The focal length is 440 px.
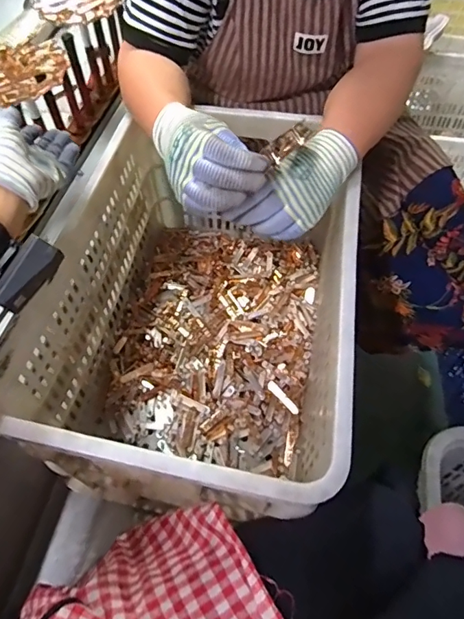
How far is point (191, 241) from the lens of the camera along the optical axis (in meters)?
0.851

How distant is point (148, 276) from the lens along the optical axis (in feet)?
2.624

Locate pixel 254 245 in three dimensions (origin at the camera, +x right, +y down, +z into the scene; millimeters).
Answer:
(41, -120, 820)

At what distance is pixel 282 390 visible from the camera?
26.90 inches

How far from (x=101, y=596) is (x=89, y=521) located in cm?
17.6

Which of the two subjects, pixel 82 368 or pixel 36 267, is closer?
pixel 36 267

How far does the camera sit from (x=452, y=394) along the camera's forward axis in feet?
4.002

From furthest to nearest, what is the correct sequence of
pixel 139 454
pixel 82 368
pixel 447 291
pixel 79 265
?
pixel 447 291, pixel 82 368, pixel 79 265, pixel 139 454

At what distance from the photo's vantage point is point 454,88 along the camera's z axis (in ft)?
5.993

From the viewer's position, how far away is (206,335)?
0.703 meters

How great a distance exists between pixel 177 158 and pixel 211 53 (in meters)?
0.332

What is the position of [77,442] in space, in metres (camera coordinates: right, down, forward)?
(-0.140, 0.119, 0.402)

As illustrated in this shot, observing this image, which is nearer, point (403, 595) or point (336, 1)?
point (403, 595)

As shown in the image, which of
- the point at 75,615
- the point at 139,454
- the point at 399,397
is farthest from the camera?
the point at 399,397

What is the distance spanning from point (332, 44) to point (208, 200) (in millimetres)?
396

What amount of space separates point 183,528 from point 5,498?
0.226m

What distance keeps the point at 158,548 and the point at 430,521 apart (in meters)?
0.516

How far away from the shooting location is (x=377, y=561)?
469 mm

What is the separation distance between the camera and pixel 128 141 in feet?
2.086

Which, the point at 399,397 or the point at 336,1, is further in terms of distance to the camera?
the point at 399,397

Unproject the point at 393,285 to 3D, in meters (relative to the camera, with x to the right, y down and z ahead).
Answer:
(0.280, -0.043, 0.787)

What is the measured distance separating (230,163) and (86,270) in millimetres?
251

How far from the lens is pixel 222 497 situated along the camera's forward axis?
473 mm
